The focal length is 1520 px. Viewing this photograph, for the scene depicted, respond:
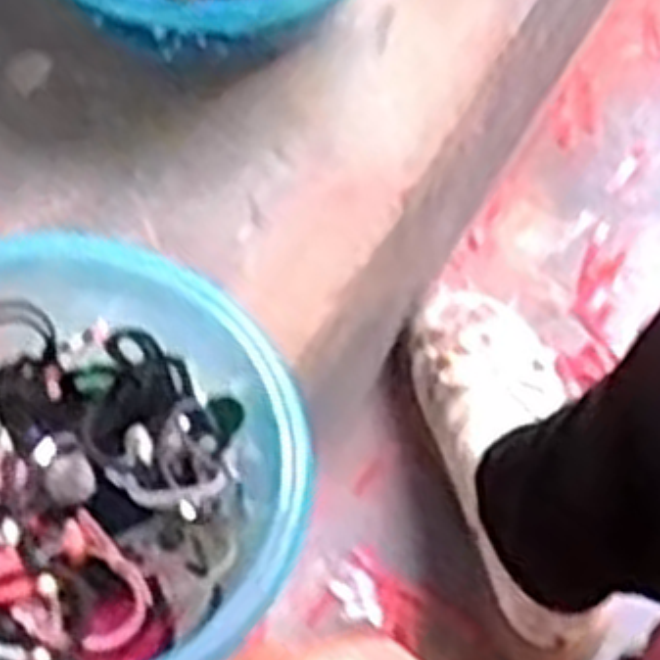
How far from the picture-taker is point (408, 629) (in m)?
0.871

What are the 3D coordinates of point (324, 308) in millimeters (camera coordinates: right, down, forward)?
(-3, -11, 772)

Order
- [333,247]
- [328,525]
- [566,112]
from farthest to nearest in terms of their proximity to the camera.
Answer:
[566,112]
[328,525]
[333,247]

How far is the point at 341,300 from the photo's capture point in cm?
77.6

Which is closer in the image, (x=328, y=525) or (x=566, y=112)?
(x=328, y=525)

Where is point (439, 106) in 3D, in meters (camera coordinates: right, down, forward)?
(0.060, -0.122, 0.851)

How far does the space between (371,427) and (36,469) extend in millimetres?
314

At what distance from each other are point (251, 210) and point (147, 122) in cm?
8.3

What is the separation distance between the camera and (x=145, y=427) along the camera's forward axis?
0.667m

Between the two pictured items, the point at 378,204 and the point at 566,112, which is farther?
the point at 566,112

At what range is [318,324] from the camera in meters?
0.770

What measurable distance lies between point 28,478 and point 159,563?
7.0cm

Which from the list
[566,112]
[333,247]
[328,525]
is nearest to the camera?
[333,247]

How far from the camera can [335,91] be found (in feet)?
2.766

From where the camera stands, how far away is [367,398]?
0.943 metres

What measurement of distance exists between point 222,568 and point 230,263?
176mm

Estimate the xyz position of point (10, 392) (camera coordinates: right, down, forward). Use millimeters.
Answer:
(-148, 29, 697)

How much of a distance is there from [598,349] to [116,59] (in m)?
0.363

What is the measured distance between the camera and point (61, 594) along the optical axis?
0.646 metres

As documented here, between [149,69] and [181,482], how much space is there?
0.286 metres

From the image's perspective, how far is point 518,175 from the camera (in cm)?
108.0

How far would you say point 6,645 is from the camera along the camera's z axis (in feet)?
2.094
